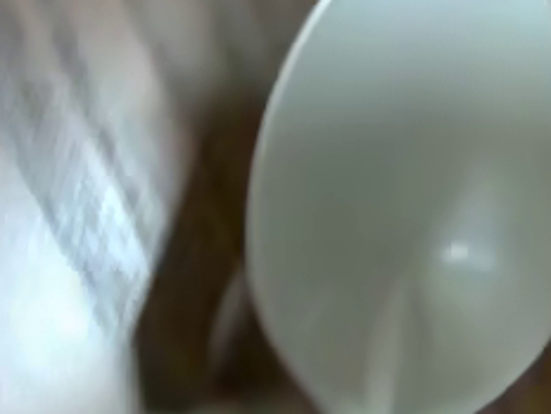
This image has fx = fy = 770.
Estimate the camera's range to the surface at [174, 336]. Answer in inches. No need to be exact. Around 4 inches
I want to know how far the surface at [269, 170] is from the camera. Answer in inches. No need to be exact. Around 4 inches
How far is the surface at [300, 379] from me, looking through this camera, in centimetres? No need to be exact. Around 10 centimetres
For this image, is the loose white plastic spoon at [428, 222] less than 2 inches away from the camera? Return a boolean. False
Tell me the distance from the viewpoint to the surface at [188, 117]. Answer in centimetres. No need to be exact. Around 10 centimetres
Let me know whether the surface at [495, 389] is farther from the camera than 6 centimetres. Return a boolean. True
